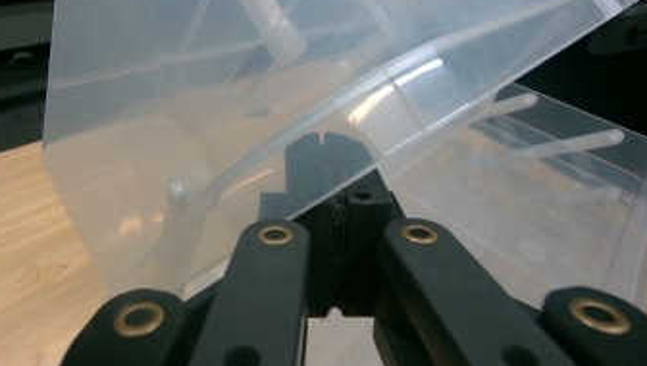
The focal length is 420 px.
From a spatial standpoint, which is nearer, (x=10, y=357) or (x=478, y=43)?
(x=478, y=43)

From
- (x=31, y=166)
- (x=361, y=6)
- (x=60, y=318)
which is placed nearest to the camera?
(x=361, y=6)

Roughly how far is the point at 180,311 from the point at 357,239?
1.63 inches

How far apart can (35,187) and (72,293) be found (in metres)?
0.139

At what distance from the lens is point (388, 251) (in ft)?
0.255

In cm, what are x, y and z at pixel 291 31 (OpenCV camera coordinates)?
(-0.8, -3.7, 10.1)

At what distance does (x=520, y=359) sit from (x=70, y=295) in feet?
1.120

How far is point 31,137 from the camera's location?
140.1 centimetres

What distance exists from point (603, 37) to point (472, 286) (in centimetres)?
28.4

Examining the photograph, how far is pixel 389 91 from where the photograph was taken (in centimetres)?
9.3

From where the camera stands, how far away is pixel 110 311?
0.058 meters

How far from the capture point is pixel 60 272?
32.0 cm

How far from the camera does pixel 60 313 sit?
296 mm

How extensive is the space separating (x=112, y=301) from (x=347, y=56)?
0.071m

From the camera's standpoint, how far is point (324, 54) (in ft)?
0.325

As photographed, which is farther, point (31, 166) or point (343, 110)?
point (31, 166)

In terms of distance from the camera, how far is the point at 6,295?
297mm

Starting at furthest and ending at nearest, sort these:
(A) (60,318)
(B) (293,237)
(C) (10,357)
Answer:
(A) (60,318)
(C) (10,357)
(B) (293,237)

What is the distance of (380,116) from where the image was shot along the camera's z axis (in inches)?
3.62

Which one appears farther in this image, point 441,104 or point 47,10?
point 47,10

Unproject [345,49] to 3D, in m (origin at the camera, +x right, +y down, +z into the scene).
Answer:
(0.005, -0.031, 0.098)

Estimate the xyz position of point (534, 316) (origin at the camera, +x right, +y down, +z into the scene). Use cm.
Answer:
(3.1, 2.0, 6.5)

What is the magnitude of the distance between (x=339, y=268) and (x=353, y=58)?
0.048 metres
